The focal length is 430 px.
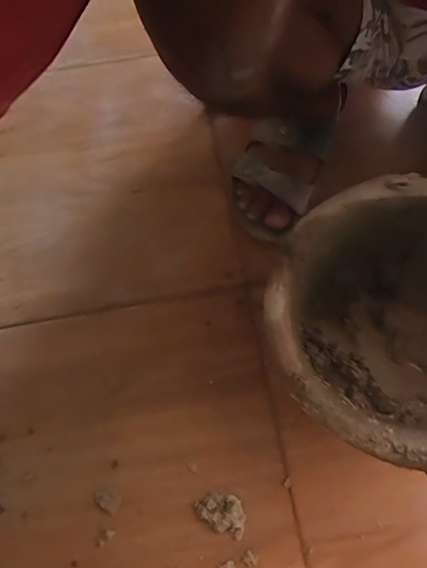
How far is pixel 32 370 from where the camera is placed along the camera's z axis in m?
0.516

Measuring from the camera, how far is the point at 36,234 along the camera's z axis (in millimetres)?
583

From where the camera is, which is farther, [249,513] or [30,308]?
[30,308]

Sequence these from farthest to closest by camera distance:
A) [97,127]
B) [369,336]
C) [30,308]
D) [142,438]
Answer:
[97,127] > [30,308] > [142,438] > [369,336]

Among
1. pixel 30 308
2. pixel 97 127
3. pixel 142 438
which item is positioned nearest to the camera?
pixel 142 438

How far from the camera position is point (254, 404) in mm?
509

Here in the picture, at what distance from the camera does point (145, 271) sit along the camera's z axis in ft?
1.821

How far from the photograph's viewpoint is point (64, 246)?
1.891 feet

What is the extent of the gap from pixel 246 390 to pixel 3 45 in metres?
0.411

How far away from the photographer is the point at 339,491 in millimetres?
472

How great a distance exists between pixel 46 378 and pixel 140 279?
16.2cm

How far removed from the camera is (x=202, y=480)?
1.583 feet

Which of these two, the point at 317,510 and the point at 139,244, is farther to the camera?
the point at 139,244

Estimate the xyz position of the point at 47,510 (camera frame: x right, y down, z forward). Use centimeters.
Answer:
(-17.7, 24.1, 46.1)

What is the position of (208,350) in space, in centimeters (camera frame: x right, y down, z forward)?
(-0.6, 8.0, 52.1)

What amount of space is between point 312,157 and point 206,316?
24.3cm

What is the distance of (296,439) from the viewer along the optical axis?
1.614 ft

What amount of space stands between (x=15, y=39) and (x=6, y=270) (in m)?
0.396

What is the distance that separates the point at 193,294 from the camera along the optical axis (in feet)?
1.790

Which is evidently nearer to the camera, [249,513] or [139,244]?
[249,513]

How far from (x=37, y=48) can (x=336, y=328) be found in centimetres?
34.9

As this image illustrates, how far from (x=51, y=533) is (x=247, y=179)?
0.461 metres

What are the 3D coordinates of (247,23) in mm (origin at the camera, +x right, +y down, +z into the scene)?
(18, -138, 230)
